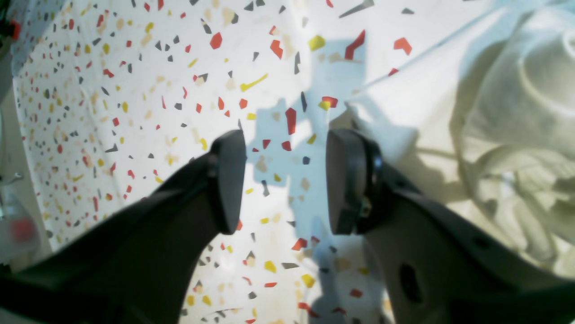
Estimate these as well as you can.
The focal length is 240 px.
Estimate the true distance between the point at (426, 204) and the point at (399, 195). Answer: Around 0.8 cm.
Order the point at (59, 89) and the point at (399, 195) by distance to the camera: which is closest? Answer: The point at (399, 195).
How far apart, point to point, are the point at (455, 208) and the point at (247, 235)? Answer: Around 17.2 cm.
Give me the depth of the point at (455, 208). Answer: Around 15.8 cm.
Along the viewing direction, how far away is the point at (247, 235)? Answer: Around 23.4 cm.
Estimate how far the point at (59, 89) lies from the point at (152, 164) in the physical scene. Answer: Around 20.2 cm.
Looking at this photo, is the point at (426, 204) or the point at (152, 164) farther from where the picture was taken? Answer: The point at (152, 164).
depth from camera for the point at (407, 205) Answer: Around 7.2 cm.
